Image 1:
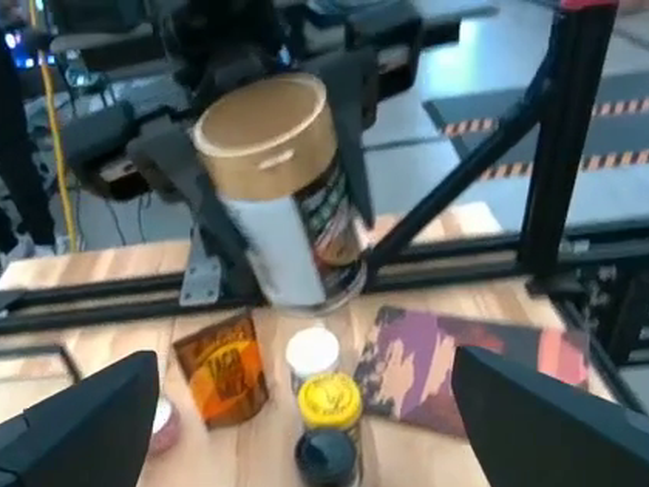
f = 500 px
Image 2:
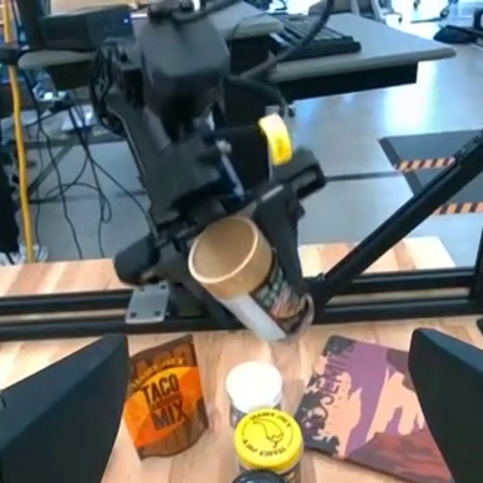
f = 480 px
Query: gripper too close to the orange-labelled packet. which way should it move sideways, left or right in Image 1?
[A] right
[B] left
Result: [A]
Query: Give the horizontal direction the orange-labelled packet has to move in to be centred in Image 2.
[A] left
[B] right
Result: [B]
